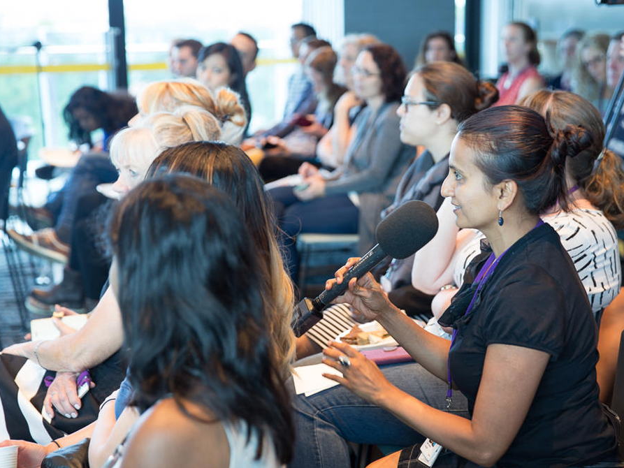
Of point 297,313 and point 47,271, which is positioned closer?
point 297,313

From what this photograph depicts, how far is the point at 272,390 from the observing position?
1.00 metres

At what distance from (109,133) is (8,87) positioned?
2.87 metres

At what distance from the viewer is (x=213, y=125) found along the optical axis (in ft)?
7.40

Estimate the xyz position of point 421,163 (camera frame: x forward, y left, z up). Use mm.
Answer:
(2710, -415, 268)

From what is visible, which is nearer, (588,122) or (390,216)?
(390,216)

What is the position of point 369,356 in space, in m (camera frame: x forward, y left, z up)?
(1.86, -0.15, -0.32)

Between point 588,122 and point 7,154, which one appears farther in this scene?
point 7,154

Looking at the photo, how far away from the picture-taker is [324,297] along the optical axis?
1373mm

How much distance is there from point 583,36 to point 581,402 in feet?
14.6

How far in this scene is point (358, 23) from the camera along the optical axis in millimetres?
7149

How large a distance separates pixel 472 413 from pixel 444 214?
0.77m

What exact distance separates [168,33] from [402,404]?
6387 mm

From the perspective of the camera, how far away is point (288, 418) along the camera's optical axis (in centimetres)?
103

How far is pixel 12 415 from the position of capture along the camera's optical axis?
1.79 metres

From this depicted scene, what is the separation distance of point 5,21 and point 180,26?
162 centimetres

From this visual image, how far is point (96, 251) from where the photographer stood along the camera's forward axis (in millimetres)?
3605

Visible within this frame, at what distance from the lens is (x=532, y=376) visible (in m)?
1.29

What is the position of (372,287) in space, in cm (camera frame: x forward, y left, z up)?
(157, -13, -12)

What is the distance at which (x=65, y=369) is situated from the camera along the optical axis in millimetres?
1774

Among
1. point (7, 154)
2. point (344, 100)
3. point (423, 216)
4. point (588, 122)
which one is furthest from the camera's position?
point (344, 100)

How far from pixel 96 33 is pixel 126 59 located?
329 millimetres

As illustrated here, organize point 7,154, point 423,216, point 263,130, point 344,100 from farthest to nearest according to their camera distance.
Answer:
point 263,130 → point 344,100 → point 7,154 → point 423,216
